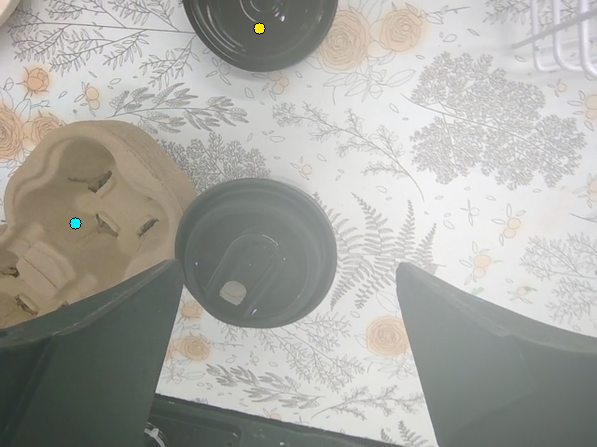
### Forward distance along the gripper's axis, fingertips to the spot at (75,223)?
0.084 m.

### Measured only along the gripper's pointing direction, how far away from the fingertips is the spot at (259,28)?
0.153 m.

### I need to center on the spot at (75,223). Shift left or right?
Left.

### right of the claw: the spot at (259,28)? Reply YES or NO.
NO.

